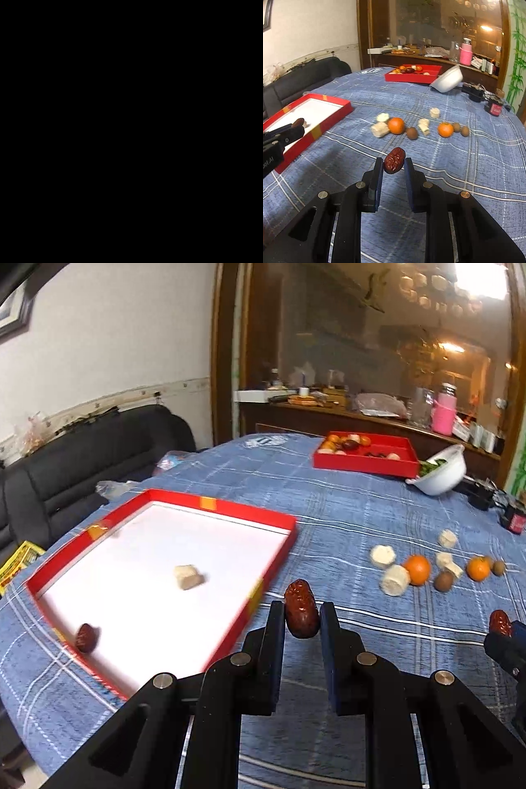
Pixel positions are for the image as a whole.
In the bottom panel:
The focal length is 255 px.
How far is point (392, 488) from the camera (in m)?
0.474
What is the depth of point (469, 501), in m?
0.463
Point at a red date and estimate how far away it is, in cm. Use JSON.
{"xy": [301, 614], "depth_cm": 11.2}
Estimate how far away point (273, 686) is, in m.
0.070
